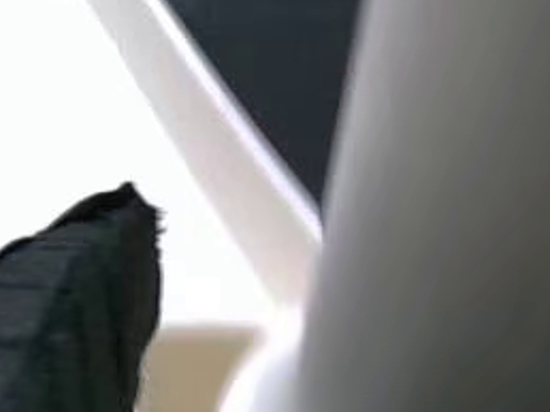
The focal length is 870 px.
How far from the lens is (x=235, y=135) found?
185 millimetres

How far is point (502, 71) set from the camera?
5.3 cm

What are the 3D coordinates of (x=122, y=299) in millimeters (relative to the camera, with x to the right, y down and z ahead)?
(-15, 9, 87)

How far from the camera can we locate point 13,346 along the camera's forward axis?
68 millimetres

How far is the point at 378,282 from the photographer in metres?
0.067

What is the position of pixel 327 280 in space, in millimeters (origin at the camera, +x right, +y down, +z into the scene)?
(5, 6, 77)

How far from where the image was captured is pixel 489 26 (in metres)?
0.054

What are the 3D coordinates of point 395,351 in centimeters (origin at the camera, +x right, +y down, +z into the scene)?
(0.9, 1.1, 6.8)

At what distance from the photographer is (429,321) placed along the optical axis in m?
0.064

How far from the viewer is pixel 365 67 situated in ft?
0.213

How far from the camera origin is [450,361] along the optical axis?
6.5cm

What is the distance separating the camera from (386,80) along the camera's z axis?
0.061 meters

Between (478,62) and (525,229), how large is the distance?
1.1cm
